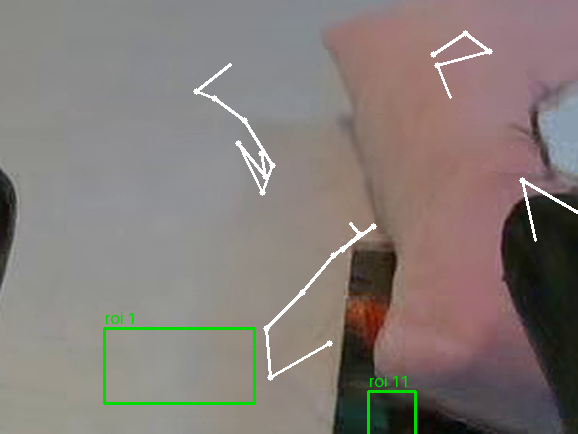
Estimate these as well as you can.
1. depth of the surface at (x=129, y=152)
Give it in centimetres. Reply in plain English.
The scene depth at the surface at (x=129, y=152) is 61.4 centimetres.
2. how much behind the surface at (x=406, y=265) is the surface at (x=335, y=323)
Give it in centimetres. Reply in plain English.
With the surface at (x=406, y=265) set to zero depth, the surface at (x=335, y=323) sits at 14.6 centimetres.
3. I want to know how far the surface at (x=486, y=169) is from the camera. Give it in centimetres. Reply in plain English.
The camera sees the surface at (x=486, y=169) at a depth of 30.0 centimetres.
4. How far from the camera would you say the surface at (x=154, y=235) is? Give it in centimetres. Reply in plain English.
Seen from the camera, the surface at (x=154, y=235) lies at a depth of 51.2 centimetres.
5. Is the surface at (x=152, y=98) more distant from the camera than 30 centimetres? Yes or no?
Yes.
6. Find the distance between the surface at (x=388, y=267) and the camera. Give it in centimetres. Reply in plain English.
Measured from the camera, the surface at (x=388, y=267) is 45.9 centimetres away.
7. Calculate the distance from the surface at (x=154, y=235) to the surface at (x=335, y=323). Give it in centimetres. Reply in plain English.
The actual distance between the surface at (x=154, y=235) and the surface at (x=335, y=323) is close to 14.6 centimetres.
